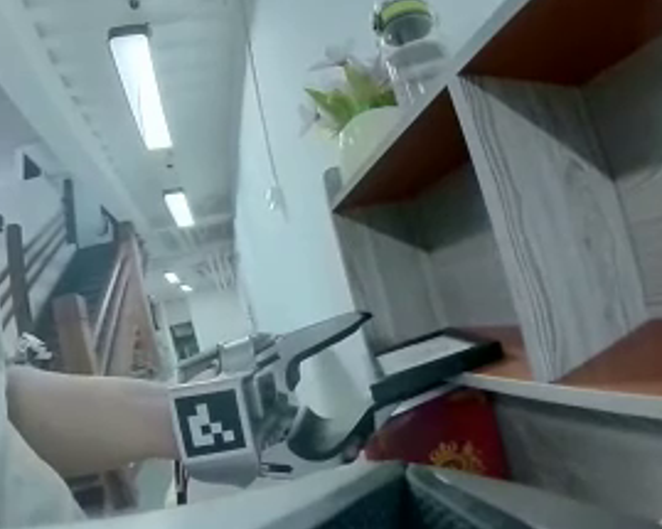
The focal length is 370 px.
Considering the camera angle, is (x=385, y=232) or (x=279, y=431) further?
(x=385, y=232)

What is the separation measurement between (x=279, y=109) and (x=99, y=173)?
7.585ft

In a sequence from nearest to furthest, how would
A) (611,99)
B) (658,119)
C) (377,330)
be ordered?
(658,119) → (611,99) → (377,330)

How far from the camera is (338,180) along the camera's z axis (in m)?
0.498

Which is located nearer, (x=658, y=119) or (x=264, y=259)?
(x=658, y=119)

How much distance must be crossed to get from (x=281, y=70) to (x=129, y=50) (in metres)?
0.944

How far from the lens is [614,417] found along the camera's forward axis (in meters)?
0.260

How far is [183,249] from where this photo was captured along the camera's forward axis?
4.336 m

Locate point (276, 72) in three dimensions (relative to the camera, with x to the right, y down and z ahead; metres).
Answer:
(-0.199, -0.641, 1.196)

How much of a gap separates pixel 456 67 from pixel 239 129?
224.8 centimetres

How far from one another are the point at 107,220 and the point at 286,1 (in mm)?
3386

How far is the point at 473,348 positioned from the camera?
0.936ft

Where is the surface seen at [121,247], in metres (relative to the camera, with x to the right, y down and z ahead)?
(-2.048, -0.170, 3.547)

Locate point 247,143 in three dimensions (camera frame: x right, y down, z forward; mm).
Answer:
(-484, -675, 2085)

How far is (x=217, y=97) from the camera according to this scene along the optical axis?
2.591 metres

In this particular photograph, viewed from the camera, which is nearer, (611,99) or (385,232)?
(611,99)

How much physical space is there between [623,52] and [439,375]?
0.937 feet

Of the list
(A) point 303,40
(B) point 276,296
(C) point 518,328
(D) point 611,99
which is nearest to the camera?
(D) point 611,99

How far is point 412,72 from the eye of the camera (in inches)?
13.38

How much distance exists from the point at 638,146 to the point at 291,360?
32.6 cm

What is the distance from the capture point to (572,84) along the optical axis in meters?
0.236

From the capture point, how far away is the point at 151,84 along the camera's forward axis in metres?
1.824

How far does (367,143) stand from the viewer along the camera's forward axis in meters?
0.417
